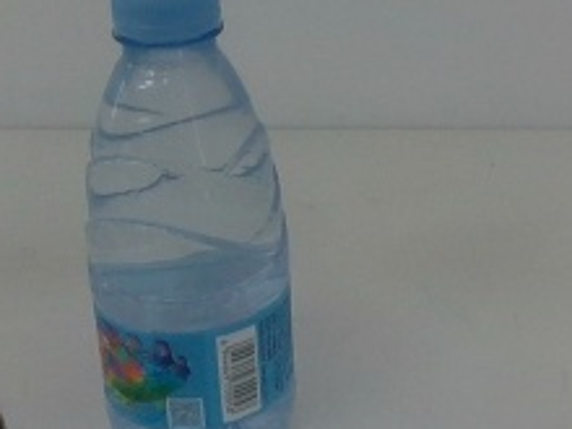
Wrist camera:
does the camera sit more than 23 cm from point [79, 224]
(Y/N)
Y.
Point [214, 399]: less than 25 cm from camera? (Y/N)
N.
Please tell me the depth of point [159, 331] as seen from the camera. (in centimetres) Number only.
36.5
